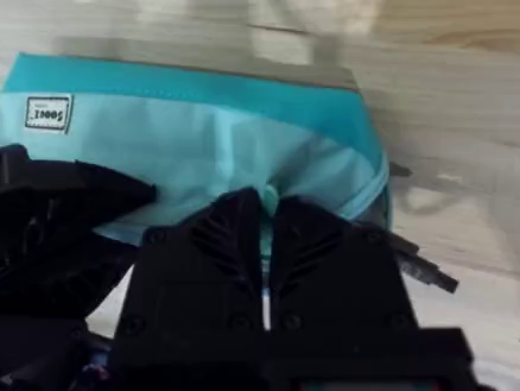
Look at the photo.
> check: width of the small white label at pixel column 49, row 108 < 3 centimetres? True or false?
true
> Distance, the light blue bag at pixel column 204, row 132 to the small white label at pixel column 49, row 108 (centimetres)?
I'd say 7.8 centimetres.
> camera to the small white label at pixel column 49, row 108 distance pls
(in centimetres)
About 21.4 centimetres.
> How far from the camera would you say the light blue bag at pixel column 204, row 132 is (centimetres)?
I'd say 21.2 centimetres.
